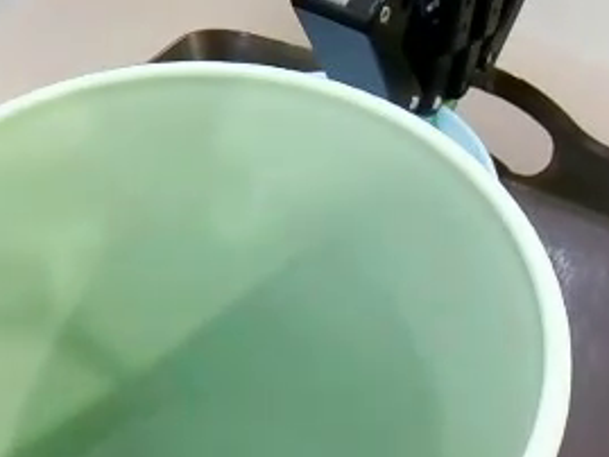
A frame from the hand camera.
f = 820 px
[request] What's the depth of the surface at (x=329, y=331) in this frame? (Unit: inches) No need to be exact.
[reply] 5 inches.
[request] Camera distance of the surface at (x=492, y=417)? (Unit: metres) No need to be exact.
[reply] 0.10 metres.
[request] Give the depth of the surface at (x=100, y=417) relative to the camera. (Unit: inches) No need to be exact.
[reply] 6 inches.
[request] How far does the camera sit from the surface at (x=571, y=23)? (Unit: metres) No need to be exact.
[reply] 2.34 metres.
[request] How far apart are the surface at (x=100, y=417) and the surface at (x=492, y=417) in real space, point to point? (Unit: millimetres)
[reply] 76 millimetres.
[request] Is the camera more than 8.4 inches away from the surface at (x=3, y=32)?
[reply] Yes.
